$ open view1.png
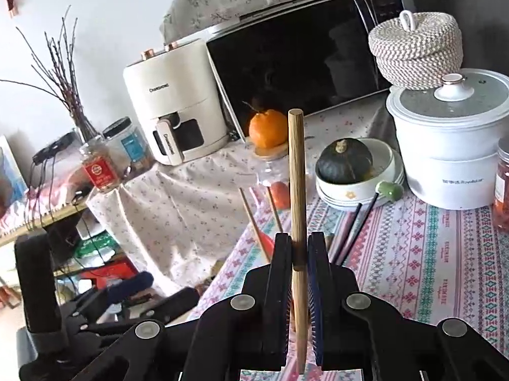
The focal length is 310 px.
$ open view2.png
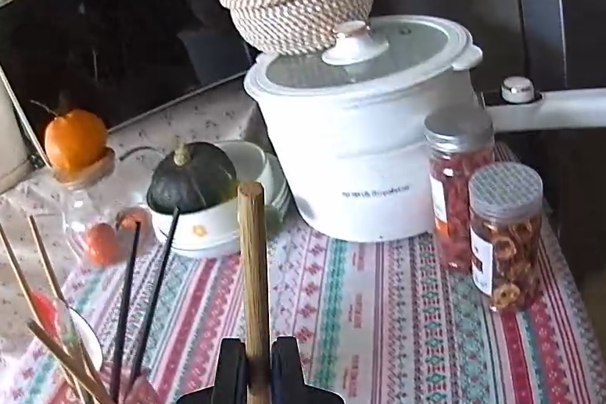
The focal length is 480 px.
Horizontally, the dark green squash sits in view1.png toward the right.
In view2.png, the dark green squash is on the left.
